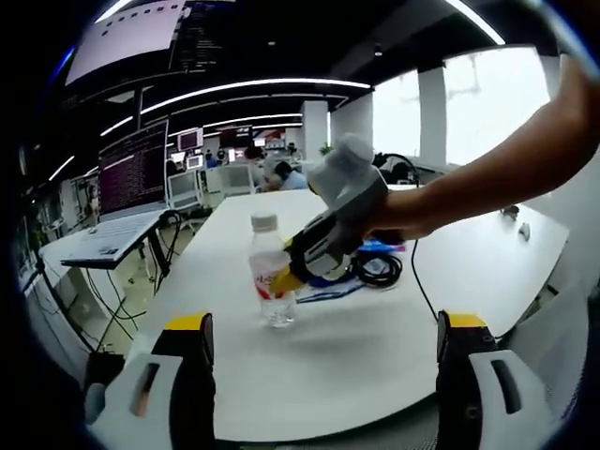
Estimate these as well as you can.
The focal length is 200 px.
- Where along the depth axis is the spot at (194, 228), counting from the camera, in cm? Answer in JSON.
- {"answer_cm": 271.4}
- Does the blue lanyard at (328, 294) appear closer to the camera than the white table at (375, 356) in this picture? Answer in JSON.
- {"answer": false}
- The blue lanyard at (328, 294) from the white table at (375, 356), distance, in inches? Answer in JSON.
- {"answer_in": 5.8}
